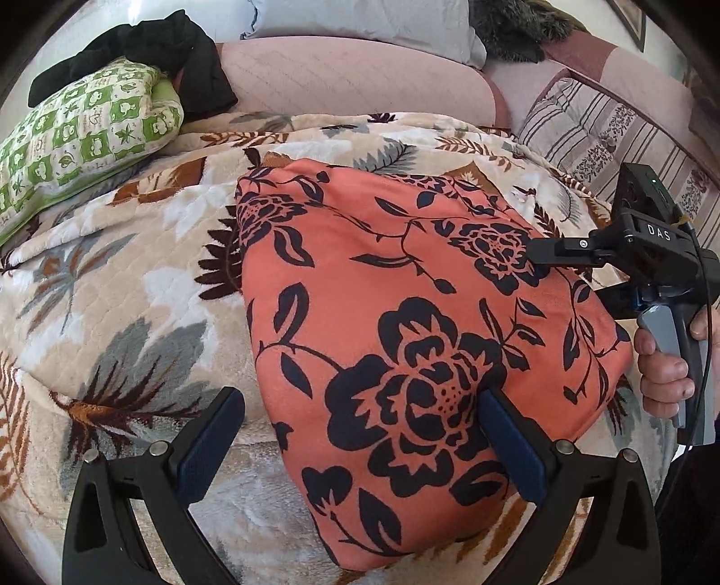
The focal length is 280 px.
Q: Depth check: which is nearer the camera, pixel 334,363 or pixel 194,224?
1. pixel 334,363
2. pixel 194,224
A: 1. pixel 334,363
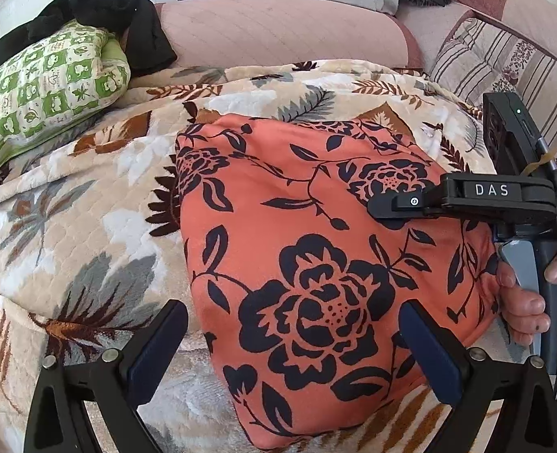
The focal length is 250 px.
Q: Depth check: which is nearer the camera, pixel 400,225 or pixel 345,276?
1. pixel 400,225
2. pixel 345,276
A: 2. pixel 345,276
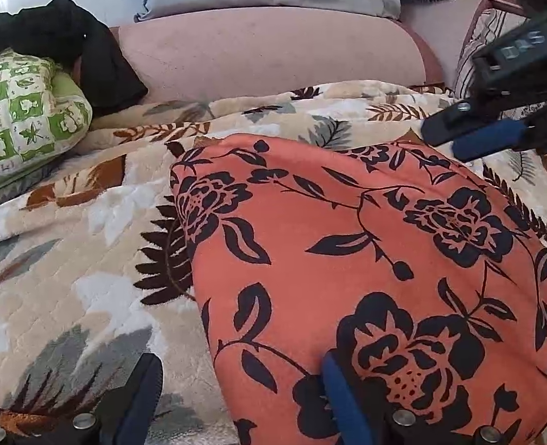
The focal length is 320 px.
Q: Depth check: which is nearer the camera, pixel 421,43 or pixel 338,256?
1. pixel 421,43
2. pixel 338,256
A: 2. pixel 338,256
